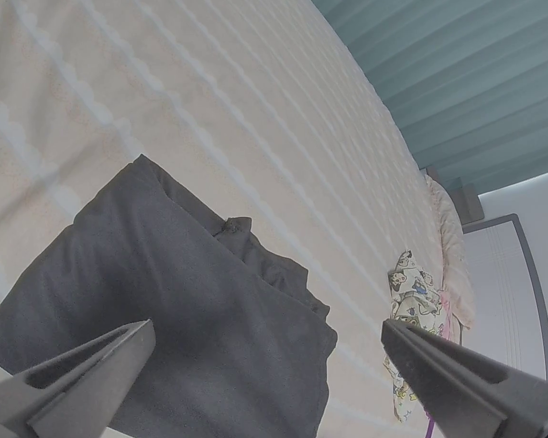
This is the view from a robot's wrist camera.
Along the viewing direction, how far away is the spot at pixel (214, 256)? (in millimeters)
Roughly 209 mm from the viewpoint.
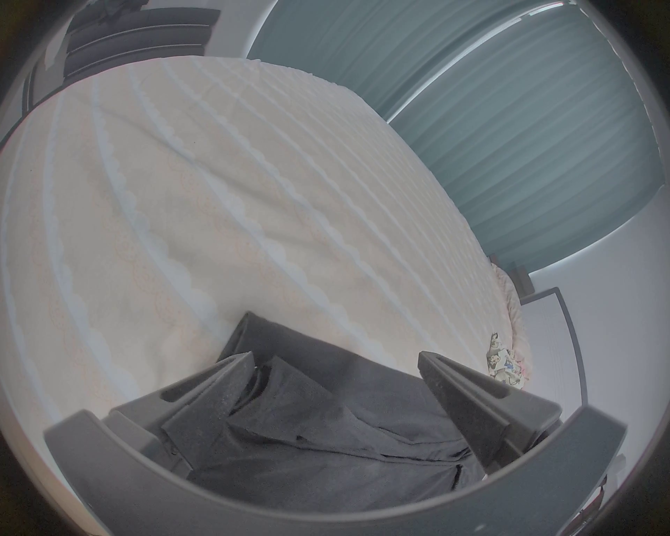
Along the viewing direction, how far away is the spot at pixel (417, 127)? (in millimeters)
Roughly 1004 mm from the viewpoint.
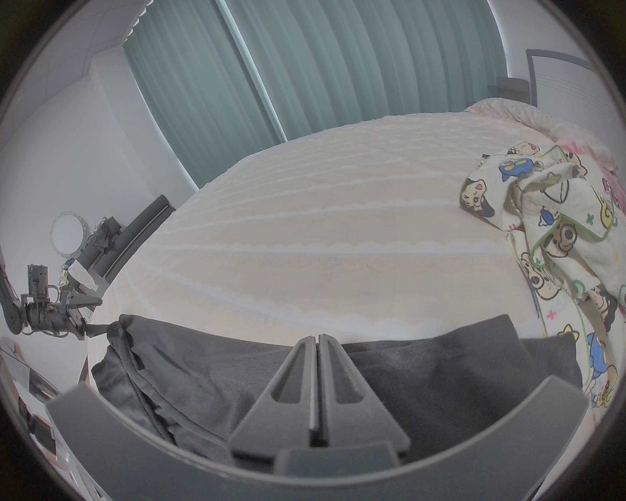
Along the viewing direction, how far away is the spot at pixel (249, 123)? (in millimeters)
Roughly 1240 mm from the viewpoint.
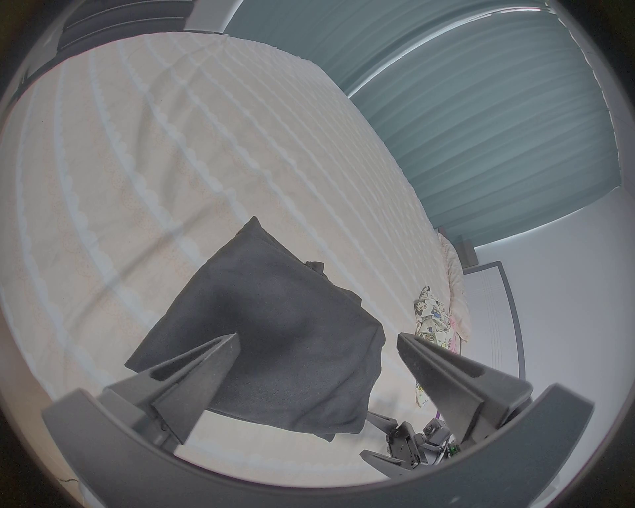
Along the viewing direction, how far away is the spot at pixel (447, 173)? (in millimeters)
Roughly 1110 mm from the viewpoint.
